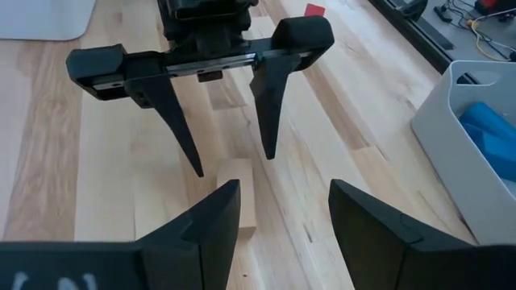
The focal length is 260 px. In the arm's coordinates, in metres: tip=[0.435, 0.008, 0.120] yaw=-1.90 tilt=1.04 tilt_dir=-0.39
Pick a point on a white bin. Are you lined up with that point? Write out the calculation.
White bin: at (482, 193)
Going straight down, the gripper lands at: (258, 268)
Offset right in the image ≈ 0.201 m
Offset up in the image ≈ 0.061 m
Image right, in the arm's axes = (cos(yaw), sin(yaw)) = (cos(-1.90), sin(-1.90)) = (-0.323, -0.946)
Image up, in the arm's axes = (-sin(yaw), cos(yaw)) = (0.946, -0.323)
Move = offset right × image right + offset up × image up = 0.201 × (-0.323, -0.946) + 0.061 × (0.946, -0.323) = (-0.007, -0.210) m
New position = tip + move = (0.435, 0.008) + (-0.007, -0.210) = (0.428, -0.202) m
Length of the move = √((-0.007)² + (-0.210)²) = 0.210 m
Lined up (within 0.02 m)? 0.210 ≥ 0.02, so no
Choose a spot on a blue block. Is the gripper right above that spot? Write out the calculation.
Blue block: at (479, 116)
Going straight down, the gripper lands at: (258, 268)
Offset right in the image ≈ 0.261 m
Offset up in the image ≈ 0.170 m
Image right, in the arm's axes = (cos(yaw), sin(yaw)) = (cos(-1.90), sin(-1.90)) = (-0.323, -0.946)
Image up, in the arm's axes = (-sin(yaw), cos(yaw)) = (0.946, -0.323)
Move = offset right × image right + offset up × image up = 0.261 × (-0.323, -0.946) + 0.170 × (0.946, -0.323) = (0.077, -0.302) m
New position = tip + move = (0.435, 0.008) + (0.077, -0.302) = (0.512, -0.294) m
Length of the move = √(0.077² + (-0.302)²) = 0.312 m
Lined up (within 0.02 m)? 0.312 ≥ 0.02, so no
